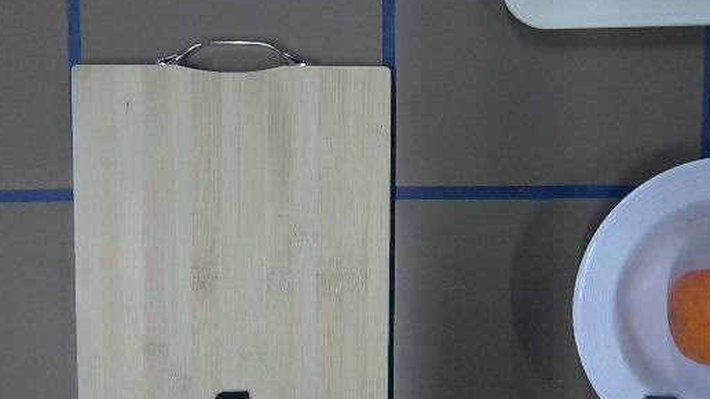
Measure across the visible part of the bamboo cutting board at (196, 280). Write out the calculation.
Actual span ≈ 24.3 cm
Opposite edges: (75, 279), (388, 282)
Span in pixels = √((388 − 75)² + (282 − 279)²) = 313 px
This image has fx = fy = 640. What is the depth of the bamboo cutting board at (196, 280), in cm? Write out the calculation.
Distance from the camera = focal length × actual span / span in pixels = 640 × 24.3 / 313 = 49.7 cm
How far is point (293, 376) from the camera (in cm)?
49.3
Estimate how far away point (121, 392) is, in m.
0.500
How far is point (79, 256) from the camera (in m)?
0.495
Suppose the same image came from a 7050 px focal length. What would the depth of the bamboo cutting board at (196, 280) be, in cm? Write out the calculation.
Distance from the camera = focal length × actual span / span in pixels = 7050 × 24.3 / 313 = 547.3 cm
